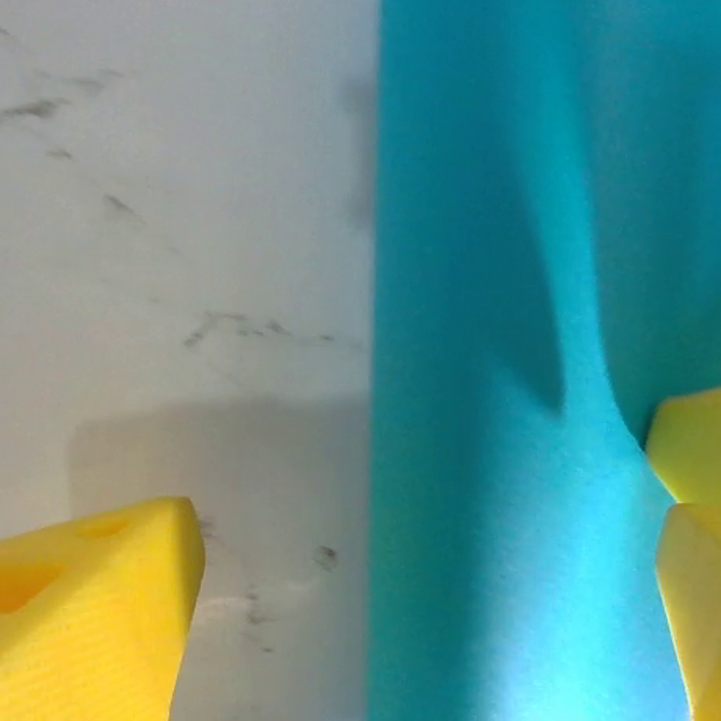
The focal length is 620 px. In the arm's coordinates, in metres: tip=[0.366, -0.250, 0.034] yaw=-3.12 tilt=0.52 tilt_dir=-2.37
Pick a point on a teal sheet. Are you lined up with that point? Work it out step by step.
Teal sheet: pixel (568, 116)
Where the gripper would land: (385, 480)
Error right in the picture ≈ 0.036 m
Error up in the picture ≈ 0.068 m
Picture right, in the arm's axes = (cos(yaw), sin(yaw)) = (cos(-3.12), sin(-3.12)) = (-1.000, -0.022)
Picture up, in the arm's axes = (-sin(yaw), cos(yaw)) = (0.022, -1.000)
Move = error right × picture right + error up × picture up = 0.036 × (-1.000, -0.022) + 0.068 × (0.022, -1.000) = (-0.035, -0.069) m
Goal = tip + move = (0.366, -0.250) + (-0.035, -0.069) = (0.331, -0.319) m
Length of the move = √((-0.035)² + (-0.069)²) = 0.077 m
Lined up (within 0.02 m)? 0.077 ≥ 0.02, so no
